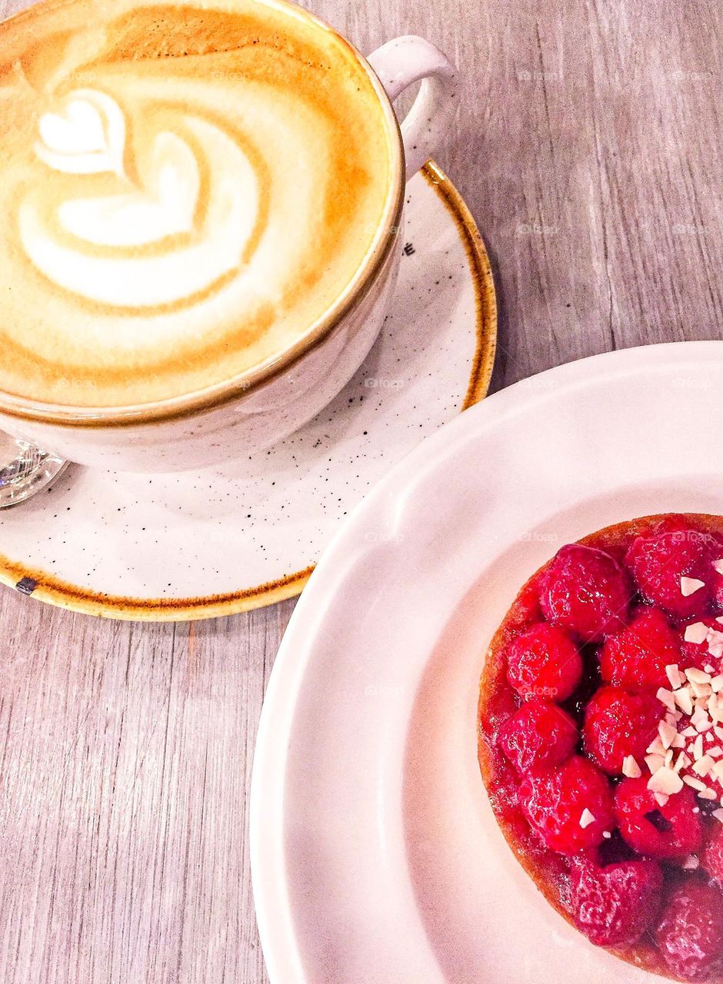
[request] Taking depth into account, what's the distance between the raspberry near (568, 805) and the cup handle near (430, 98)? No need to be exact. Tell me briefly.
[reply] Around 16 cm.
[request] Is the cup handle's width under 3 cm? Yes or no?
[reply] Yes.
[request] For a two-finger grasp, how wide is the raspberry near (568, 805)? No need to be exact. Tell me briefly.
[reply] That'd be about 2 cm.
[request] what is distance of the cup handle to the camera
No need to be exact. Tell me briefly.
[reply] Around 26 cm.
